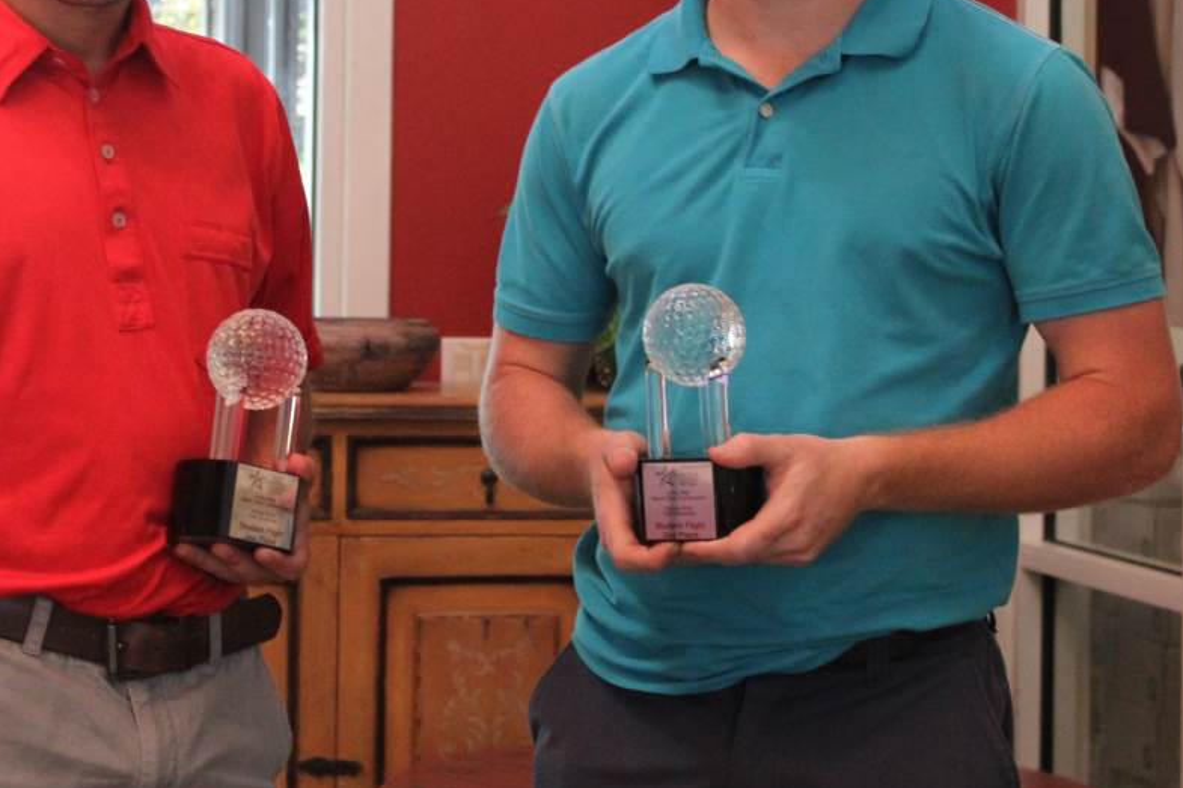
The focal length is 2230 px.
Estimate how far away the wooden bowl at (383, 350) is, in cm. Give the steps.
Endpoints: (318, 352), (439, 352)
Real size ≈ 19.8 cm
Apparent size = 439 - 318 = 121 px
Depth = focal length · real size / apparent size = 2230 · 19.8 / 121 = 364.9 cm
